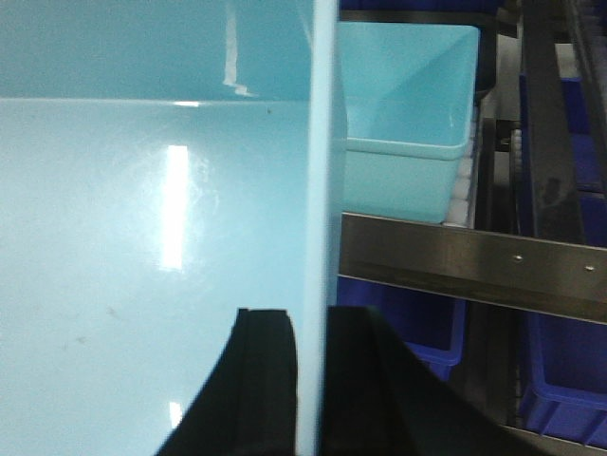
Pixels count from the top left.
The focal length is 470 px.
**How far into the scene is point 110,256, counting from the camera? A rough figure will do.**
22 centimetres

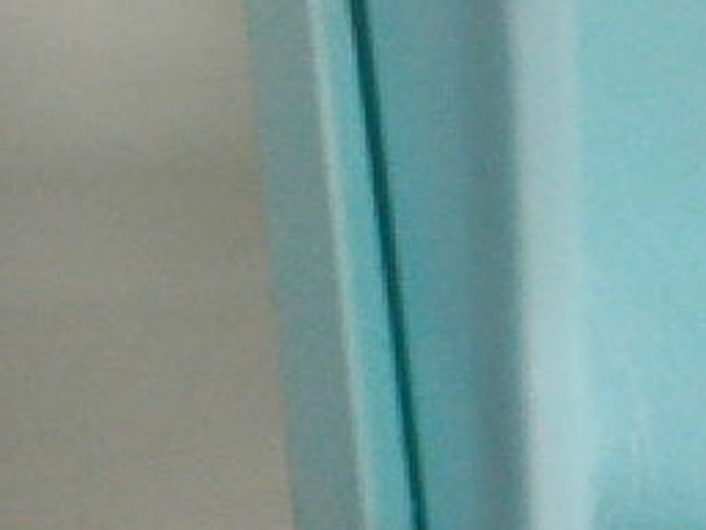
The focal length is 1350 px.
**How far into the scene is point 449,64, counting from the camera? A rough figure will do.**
8 centimetres

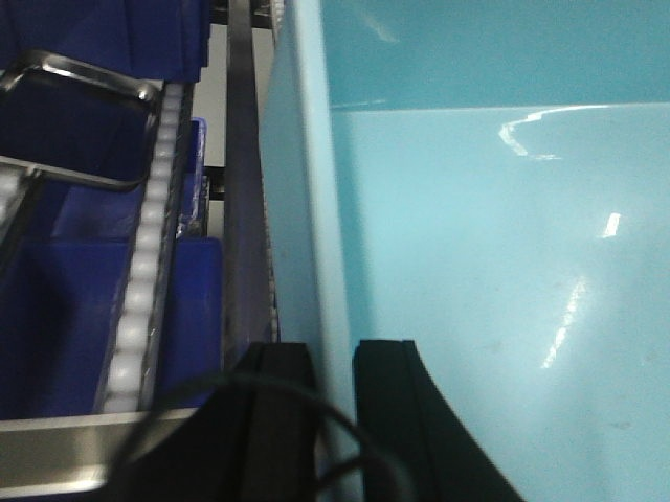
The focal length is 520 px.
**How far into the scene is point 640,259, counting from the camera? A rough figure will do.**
22 centimetres

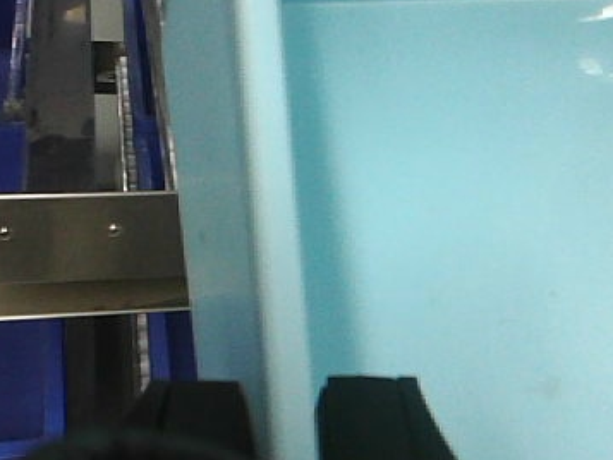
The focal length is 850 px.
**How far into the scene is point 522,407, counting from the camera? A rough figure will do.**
21 centimetres

